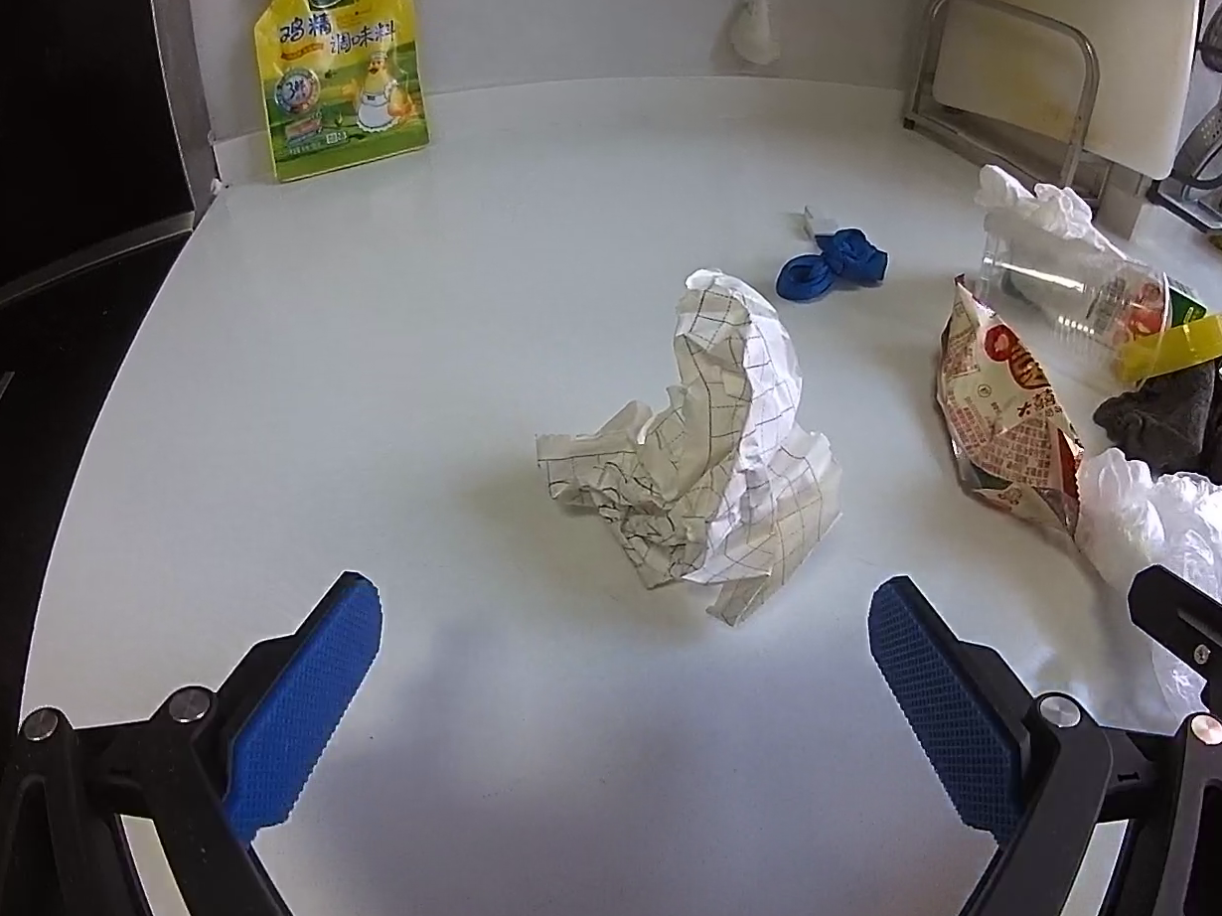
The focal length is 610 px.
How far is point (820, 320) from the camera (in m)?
0.264
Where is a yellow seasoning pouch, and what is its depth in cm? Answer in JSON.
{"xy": [336, 33], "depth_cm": 35.5}
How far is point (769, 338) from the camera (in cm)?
14.4
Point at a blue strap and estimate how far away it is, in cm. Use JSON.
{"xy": [849, 256], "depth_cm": 27.4}
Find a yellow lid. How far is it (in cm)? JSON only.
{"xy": [1147, 365], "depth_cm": 21.1}
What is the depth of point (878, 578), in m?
0.165
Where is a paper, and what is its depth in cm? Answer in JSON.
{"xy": [722, 490], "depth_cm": 13.3}
